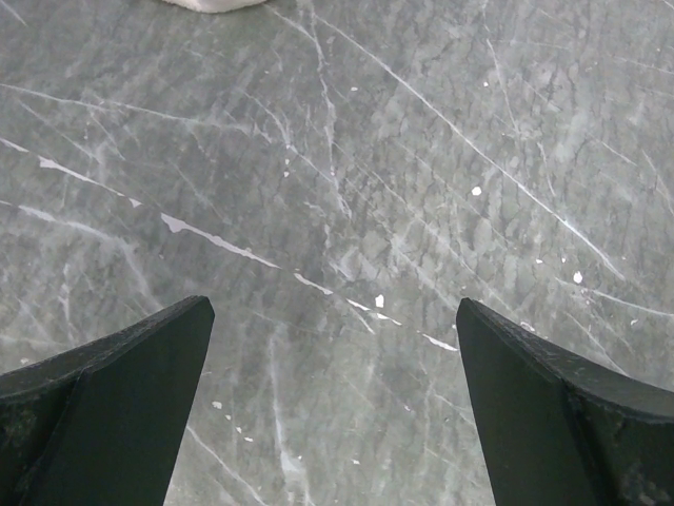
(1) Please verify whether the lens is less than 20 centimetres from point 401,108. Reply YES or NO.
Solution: NO
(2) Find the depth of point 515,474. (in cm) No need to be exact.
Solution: 10 centimetres
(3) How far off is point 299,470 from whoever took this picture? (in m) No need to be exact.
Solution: 0.29 metres
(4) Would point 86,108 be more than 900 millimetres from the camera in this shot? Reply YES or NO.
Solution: NO
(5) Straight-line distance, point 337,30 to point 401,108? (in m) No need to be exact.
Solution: 0.10 metres
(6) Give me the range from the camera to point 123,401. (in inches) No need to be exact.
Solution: 4 inches
